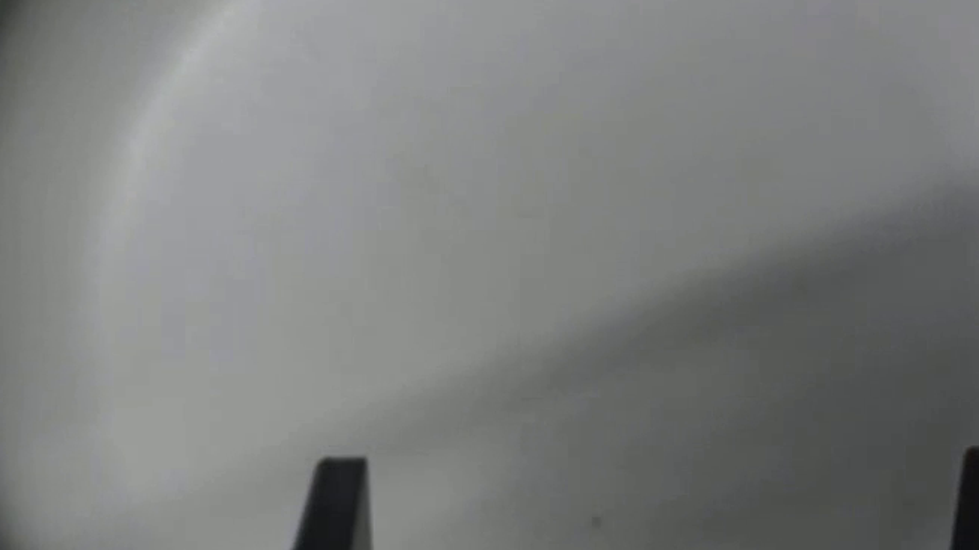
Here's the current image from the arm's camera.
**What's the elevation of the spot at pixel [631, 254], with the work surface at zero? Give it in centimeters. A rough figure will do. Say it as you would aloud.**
Zero centimetres.

